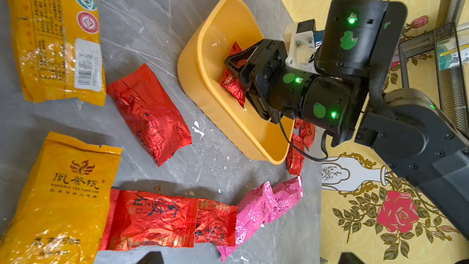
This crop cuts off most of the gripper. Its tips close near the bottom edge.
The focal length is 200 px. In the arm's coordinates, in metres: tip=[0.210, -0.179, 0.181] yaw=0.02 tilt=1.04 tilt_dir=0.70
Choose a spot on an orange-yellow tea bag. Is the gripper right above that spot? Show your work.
Orange-yellow tea bag: at (48, 246)
Going straight down, the gripper lands at: (113, 218)
Error right in the picture: about -0.050 m
Error up in the picture: about -0.006 m
Picture right, in the arm's axes = (cos(yaw), sin(yaw)) = (cos(0.02), sin(0.02)) = (1.000, 0.020)
Picture up, in the arm's axes = (-sin(yaw), cos(yaw)) = (-0.020, 1.000)
Move = error right * picture right + error up * picture up = -0.050 * (1.000, 0.020) + (-0.006) * (-0.020, 1.000) = (-0.050, -0.007) m
New position = tip + move = (0.210, -0.179) + (-0.050, -0.007) = (0.160, -0.186) m
Distance to move = sqrt((-0.050)^2 + (-0.007)^2) = 0.050 m
Lined up (within 0.02 m)? 0.050 >= 0.02, so no
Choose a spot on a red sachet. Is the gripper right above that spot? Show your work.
Red sachet: at (153, 117)
Going straight down, the gripper lands at: (113, 218)
Error right in the picture: about 0.024 m
Error up in the picture: about 0.098 m
Picture right, in the arm's axes = (cos(yaw), sin(yaw)) = (cos(0.02), sin(0.02)) = (1.000, 0.020)
Picture up, in the arm's axes = (-sin(yaw), cos(yaw)) = (-0.020, 1.000)
Move = error right * picture right + error up * picture up = 0.024 * (1.000, 0.020) + 0.098 * (-0.020, 1.000) = (0.022, 0.098) m
New position = tip + move = (0.210, -0.179) + (0.022, 0.098) = (0.232, -0.081) m
Distance to move = sqrt(0.022^2 + 0.098^2) = 0.100 m
Lined up (within 0.02 m)? 0.100 >= 0.02, so no
